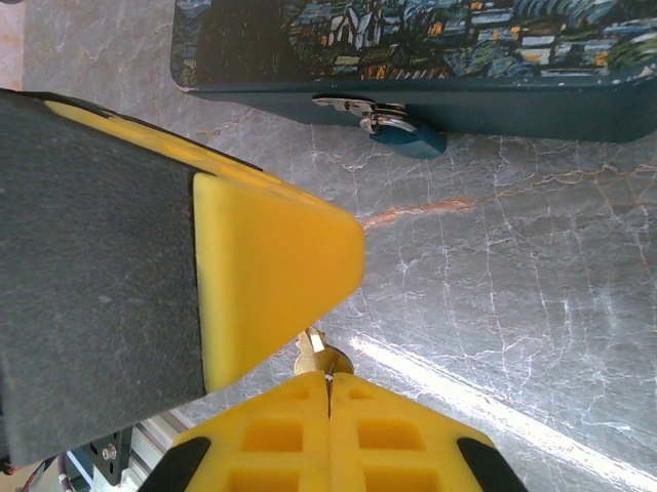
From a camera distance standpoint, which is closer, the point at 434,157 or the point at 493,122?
the point at 493,122

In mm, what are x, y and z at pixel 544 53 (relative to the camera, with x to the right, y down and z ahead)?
(46, -41, 85)

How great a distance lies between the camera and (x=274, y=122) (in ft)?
0.775

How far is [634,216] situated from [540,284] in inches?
1.52

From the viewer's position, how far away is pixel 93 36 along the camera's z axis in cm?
37.2

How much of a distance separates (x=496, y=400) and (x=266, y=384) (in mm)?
137

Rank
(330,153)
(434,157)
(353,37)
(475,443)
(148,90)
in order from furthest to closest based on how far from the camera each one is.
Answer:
1. (148,90)
2. (330,153)
3. (434,157)
4. (353,37)
5. (475,443)

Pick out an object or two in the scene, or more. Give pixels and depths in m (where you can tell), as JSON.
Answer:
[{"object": "box", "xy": [513, 108]}, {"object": "clasp", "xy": [354, 106], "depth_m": 0.130}, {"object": "key", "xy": [320, 357], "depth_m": 0.095}, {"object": "padlock", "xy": [411, 139], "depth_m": 0.154}]

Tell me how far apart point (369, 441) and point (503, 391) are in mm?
114

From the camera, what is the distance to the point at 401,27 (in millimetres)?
105

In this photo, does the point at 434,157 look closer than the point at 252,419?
No

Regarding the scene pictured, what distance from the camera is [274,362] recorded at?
0.241 metres

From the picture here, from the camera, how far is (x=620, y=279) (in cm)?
13.9

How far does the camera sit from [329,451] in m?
0.061

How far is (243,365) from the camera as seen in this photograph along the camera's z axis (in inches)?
2.57

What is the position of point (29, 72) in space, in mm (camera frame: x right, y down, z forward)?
(-360, -203, 472)

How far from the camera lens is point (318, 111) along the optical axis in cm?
17.0
